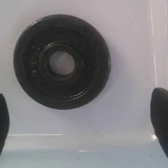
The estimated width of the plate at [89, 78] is 9.3 centimetres.
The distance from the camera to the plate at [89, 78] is 19.9 centimetres.
